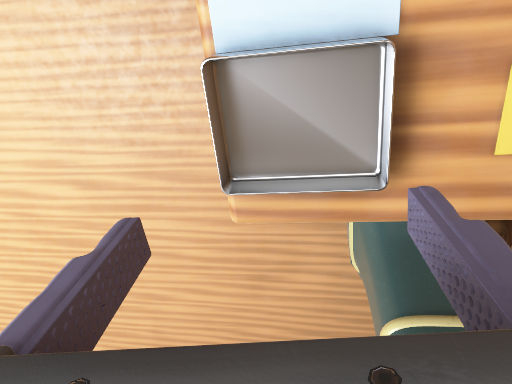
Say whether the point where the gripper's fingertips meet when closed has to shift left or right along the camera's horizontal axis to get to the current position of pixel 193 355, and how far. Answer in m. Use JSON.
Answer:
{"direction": "left", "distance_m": 0.017}

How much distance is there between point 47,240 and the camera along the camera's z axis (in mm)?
1702

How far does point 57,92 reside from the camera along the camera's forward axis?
1350 mm

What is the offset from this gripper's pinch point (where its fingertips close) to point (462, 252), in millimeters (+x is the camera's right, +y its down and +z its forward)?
(51, 3, -54)

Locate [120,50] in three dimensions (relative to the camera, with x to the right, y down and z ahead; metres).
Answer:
(-0.469, -0.490, 1.243)

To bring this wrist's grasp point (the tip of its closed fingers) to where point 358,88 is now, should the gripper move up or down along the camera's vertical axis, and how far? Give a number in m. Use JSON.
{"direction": "up", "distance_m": 0.142}

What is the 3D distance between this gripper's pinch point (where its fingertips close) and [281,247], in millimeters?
1385

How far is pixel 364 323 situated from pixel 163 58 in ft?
4.574

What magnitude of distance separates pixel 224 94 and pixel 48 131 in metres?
1.243

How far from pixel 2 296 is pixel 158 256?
1.006 metres

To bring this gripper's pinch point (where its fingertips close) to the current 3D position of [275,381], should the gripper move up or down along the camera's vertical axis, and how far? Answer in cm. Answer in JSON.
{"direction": "down", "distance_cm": 1.6}

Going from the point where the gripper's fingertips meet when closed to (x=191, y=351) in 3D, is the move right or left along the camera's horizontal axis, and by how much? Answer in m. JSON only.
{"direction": "left", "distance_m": 0.018}

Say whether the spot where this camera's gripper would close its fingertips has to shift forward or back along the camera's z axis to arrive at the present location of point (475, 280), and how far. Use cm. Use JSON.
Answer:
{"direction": "back", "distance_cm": 6.3}

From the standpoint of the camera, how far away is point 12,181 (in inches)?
61.95

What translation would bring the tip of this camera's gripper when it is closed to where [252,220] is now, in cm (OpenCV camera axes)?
(-1.1, 3.1, 41.1)

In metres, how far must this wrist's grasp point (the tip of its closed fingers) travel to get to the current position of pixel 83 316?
0.076

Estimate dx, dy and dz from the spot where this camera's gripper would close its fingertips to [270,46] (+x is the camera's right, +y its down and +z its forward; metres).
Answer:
(0.012, -0.192, 0.288)

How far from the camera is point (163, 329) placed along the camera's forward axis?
1863 millimetres

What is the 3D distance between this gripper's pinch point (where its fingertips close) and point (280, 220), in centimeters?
40.6

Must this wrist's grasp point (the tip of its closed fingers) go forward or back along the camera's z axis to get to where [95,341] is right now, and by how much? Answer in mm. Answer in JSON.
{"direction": "back", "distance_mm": 36}
